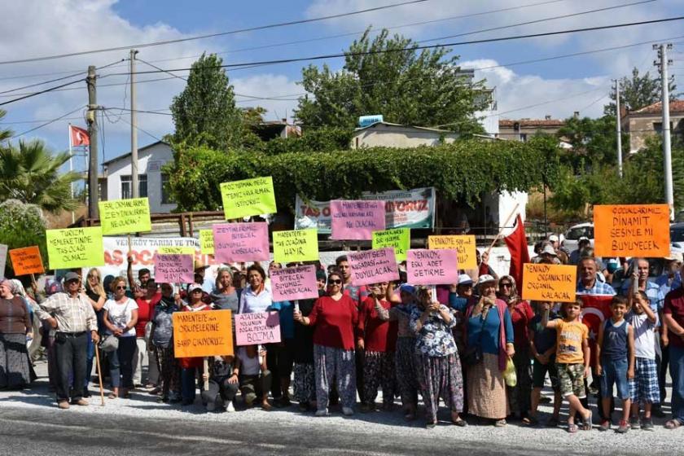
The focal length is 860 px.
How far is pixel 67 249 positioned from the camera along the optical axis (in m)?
11.4

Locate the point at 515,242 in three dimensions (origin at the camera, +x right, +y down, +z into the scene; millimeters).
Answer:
(2475, 204, 12242)

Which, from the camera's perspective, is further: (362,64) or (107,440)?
(362,64)

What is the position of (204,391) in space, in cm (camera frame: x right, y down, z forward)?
(-161, 192, 1007)

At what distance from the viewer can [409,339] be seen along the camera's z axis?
952 centimetres

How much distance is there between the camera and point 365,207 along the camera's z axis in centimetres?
1188

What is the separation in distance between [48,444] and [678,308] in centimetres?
648

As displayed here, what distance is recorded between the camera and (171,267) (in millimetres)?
11156

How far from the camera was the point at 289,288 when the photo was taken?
9.70 meters

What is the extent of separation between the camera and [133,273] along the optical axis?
17406mm

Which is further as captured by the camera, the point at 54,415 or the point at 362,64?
the point at 362,64

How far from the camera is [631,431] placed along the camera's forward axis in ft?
28.1

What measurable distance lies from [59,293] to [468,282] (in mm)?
4968

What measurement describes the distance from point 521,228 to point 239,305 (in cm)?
451

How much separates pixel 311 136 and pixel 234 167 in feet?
23.0

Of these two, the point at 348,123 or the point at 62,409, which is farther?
the point at 348,123

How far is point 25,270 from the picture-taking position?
13305 mm

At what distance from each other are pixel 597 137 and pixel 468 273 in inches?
1995

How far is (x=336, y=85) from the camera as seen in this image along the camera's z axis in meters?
54.3

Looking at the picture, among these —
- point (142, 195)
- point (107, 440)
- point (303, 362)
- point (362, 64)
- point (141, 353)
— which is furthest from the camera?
point (362, 64)

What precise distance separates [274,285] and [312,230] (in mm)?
988

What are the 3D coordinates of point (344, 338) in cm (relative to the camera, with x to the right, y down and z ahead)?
(3, 124, 964)

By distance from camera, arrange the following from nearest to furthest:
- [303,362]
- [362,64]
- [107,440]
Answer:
[107,440]
[303,362]
[362,64]
